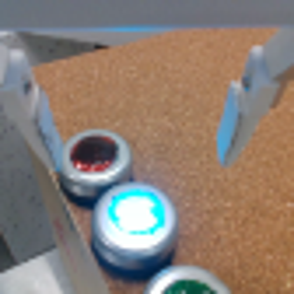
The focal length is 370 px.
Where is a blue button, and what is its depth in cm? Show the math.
Location: (134, 218)
Endpoints: (92, 231), (176, 231)
Size in the image = 176 - 92 = 84 px
Physical size ≈ 6.3 cm
Distance = focal length * physical size / size in the image = 370 * 6.3 / 84 = 27.8 cm
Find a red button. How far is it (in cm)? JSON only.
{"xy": [96, 162], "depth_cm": 32.3}
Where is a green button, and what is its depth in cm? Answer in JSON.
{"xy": [180, 281], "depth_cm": 25.3}
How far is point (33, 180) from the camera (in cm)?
131.9
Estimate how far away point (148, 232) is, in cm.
27.3
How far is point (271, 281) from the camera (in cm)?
29.2
